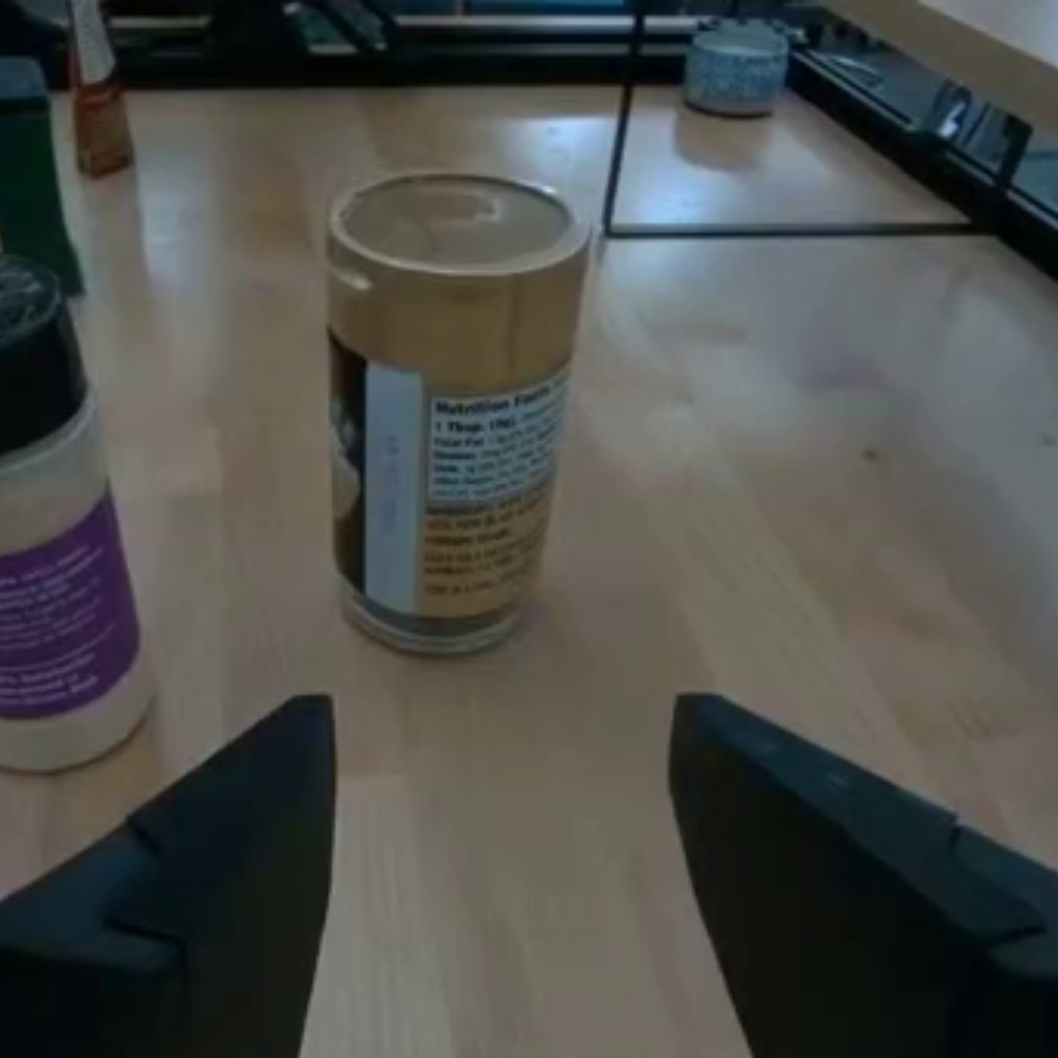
Operator: Let's figure out how wide the tan-lidded jar at <451, 411> is. No need to be exact.
Robot: I'd say 55 mm.
Operator: Next: overall length of the tan-lidded jar at <451, 411>. No need to be exact.
Robot: 121 mm end to end.
Operator: Please identify which of the tan-lidded jar at <451, 411> and the garlic powder jar at <4, 507> is nearest the camera.
Robot: That would be the garlic powder jar.
